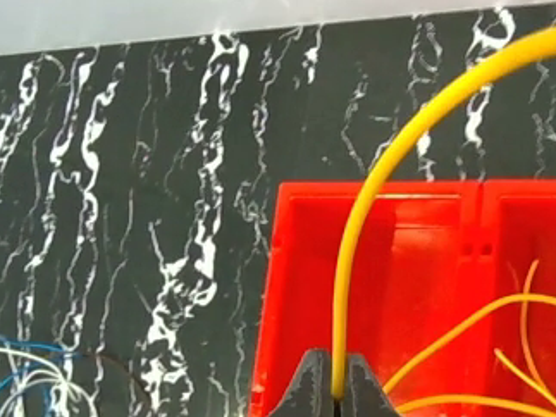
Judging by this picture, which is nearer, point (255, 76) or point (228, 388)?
point (228, 388)

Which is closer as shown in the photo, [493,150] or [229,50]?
[493,150]

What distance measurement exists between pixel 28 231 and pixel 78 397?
0.545 feet

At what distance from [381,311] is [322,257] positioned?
0.053 metres

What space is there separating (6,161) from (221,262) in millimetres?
287

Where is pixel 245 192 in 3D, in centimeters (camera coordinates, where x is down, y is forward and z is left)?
(-1.1, 51.0, 2.3)

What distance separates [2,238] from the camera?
0.653 m

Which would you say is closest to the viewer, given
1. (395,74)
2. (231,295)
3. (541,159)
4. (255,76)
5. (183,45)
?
(541,159)

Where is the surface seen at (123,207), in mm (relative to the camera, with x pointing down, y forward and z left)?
(0, 576, 127)

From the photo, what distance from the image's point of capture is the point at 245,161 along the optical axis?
51.6cm

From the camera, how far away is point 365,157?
46.0 centimetres

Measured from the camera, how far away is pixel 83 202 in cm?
60.3

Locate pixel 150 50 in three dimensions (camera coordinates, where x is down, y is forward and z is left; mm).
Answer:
(-132, 599, 106)

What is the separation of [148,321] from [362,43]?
0.865 ft

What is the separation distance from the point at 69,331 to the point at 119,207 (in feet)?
0.370

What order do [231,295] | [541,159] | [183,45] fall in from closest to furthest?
[541,159] → [231,295] → [183,45]

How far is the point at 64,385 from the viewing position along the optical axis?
0.568 m

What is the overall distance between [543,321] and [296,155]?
210 mm

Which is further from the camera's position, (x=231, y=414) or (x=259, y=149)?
(x=259, y=149)

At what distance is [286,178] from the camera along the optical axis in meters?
0.491

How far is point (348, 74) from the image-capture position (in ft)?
1.583

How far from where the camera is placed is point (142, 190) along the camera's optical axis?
56.8 centimetres

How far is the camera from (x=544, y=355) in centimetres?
36.0
